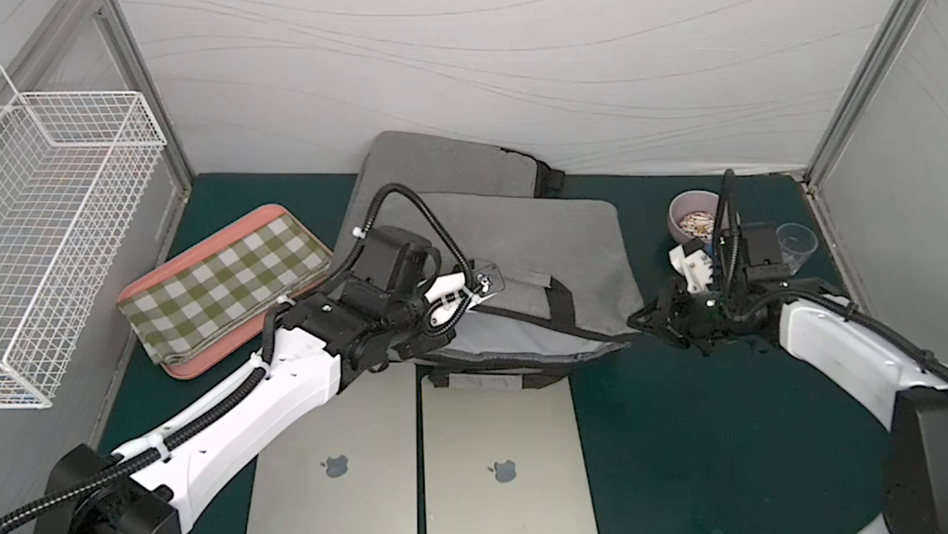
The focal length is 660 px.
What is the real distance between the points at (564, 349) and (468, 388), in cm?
14.4
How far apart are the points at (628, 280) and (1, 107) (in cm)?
81.7
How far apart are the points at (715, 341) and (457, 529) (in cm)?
39.4
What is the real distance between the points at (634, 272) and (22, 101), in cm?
82.0
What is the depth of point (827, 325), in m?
0.61
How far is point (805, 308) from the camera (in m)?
0.64
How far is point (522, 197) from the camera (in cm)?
113.4
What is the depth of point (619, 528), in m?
0.84
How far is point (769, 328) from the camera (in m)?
0.68
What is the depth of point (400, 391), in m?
0.95
